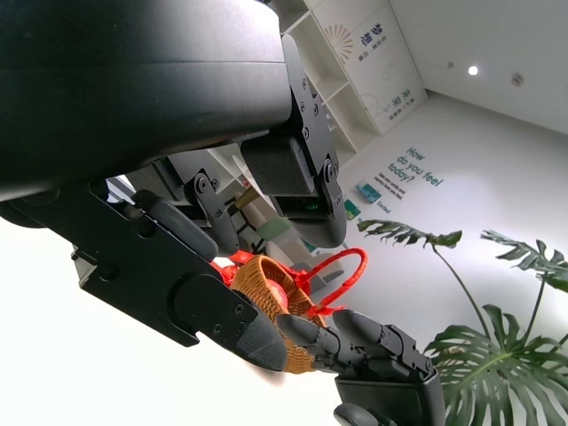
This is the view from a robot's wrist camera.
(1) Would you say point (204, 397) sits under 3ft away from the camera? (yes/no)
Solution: Yes
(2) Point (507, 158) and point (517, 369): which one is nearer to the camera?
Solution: Point (517, 369)
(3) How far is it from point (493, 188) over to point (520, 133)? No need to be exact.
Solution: About 2ft
